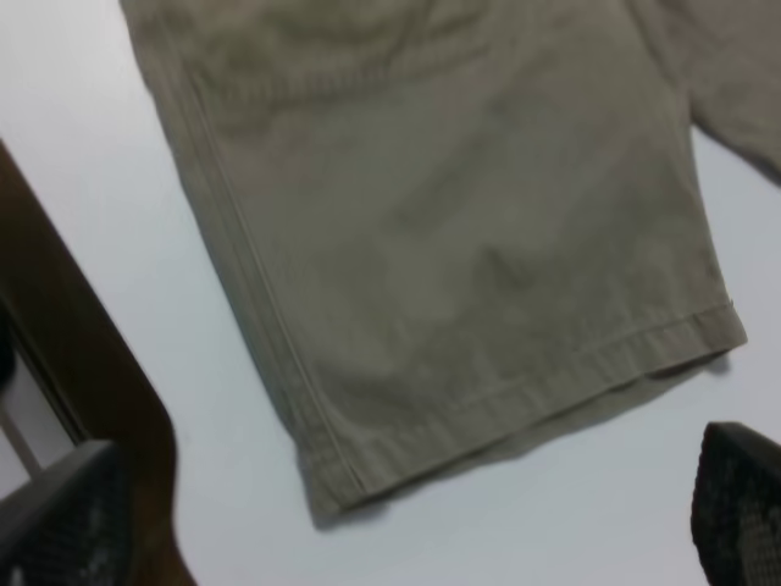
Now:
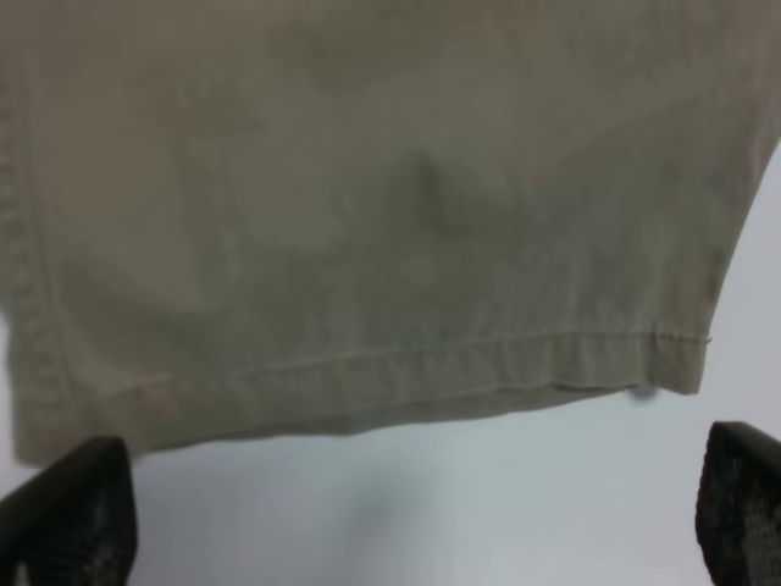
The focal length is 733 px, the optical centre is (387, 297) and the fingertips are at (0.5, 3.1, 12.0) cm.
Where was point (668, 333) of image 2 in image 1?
[702, 310]
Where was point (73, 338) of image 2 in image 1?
[332, 410]
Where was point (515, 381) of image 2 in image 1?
[616, 379]
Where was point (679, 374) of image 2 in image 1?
[725, 333]
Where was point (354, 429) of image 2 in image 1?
[522, 448]
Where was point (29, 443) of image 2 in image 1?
[324, 494]
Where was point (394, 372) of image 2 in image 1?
[529, 394]
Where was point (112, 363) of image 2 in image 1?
[357, 422]
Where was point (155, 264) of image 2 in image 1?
[362, 349]
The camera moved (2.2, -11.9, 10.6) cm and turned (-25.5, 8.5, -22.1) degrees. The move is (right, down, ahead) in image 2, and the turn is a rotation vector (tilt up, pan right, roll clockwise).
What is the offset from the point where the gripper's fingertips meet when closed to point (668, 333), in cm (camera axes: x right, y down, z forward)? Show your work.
Match in image 1: (702, 310)
Lens distortion: small
Corrected for the turn = (702, 310) rotated by (25.5, -8.5, 22.1) degrees = (631, 84)
Shift in y = 84 - 333 = -249 px
Pixels from centre = 84 - 297 = -213 px
Depth = (focal length * move down - pixels from centre * move ahead) / shift = (733 * (-11.9) - (-213) * 10.6) / (-249) = (-8722.7 - (-2257.8)) / (-249) = -6464.9 / (-249) = 26.0 cm
Right of the camera = (x - centre x) * depth / focal length = (668 - 387) * 26.0 / 733 = 10.0 cm
Down from the camera = (y - centre y) * depth / focal length = (333 - 297) * 26.0 / 733 = 1.3 cm
From the fingertips = (right, down, depth) - fingertips = (10.0, 1.3, 26.0) - (0.5, 3.1, 12.0) = (9.5, -1.8, 14.0) cm
Is that point where the fingertips would close? no
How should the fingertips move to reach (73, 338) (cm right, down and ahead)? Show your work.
Match in image 1: (332, 410)
Lens distortion: small
Corrected for the turn = (332, 410) rotated by (25.5, -8.5, 22.1) degrees = (242, 29)
Shift in y = 29 - 338 = -309 px
Pixels from centre = 29 - 297 = -268 px
Depth = (focal length * move down - pixels from centre * move ahead) / shift = (733 * (-11.9) - (-268) * 10.6) / (-309) = (-8722.7 - (-2840.8)) / (-309) = -5881.9 / (-309) = 19.0 cm
Right of the camera = (x - centre x) * depth / focal length = (73 - 387) * 19.0 / 733 = -8.1 cm
Down from the camera = (y - centre y) * depth / focal length = (338 - 297) * 19.0 / 733 = 1.1 cm
From the fingertips = (right, down, depth) - fingertips = (-8.1, 1.1, 19.0) - (0.5, 3.1, 12.0) = (-8.6, -2.0, 7.0) cm
Is that point where the fingertips would close? no
